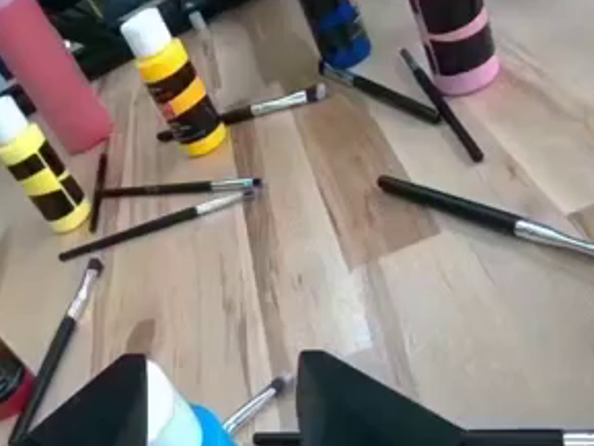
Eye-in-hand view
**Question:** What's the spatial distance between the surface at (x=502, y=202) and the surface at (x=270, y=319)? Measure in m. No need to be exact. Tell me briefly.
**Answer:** The 3D distance between the surface at (x=502, y=202) and the surface at (x=270, y=319) comes to 0.11 meters.

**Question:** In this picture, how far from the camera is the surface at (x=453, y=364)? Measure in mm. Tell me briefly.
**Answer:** Relative to the camera, the surface at (x=453, y=364) sits at a depth of 257 millimeters.

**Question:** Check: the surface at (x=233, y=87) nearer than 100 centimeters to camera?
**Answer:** yes

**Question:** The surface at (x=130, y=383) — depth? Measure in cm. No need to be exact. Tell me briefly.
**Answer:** The camera is separated from the surface at (x=130, y=383) by 9 centimeters.

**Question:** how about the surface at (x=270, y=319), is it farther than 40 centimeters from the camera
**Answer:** no

